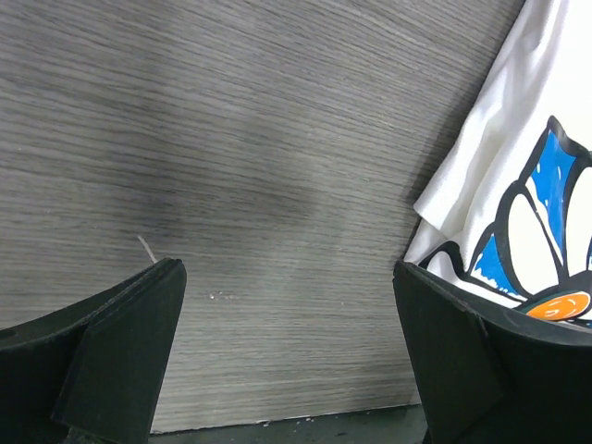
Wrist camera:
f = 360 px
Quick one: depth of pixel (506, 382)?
7.2 cm.

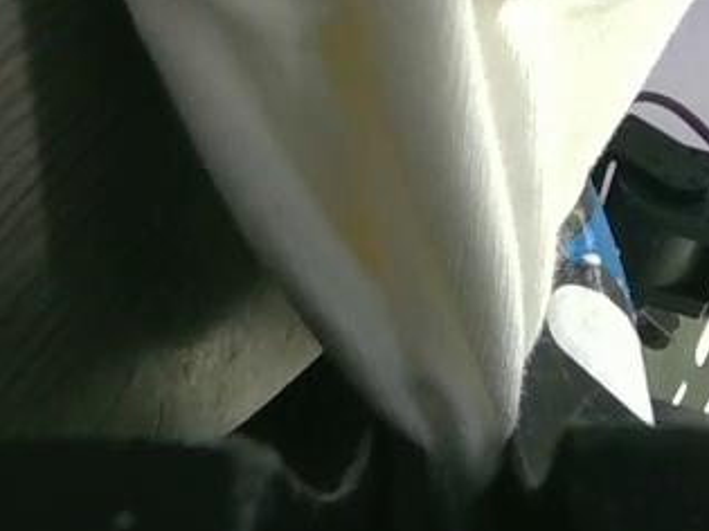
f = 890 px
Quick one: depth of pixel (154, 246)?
10.4 cm.

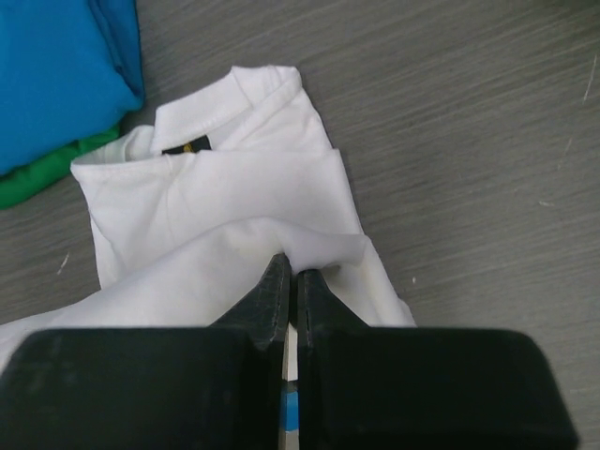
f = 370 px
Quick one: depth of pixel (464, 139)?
24.5 cm.

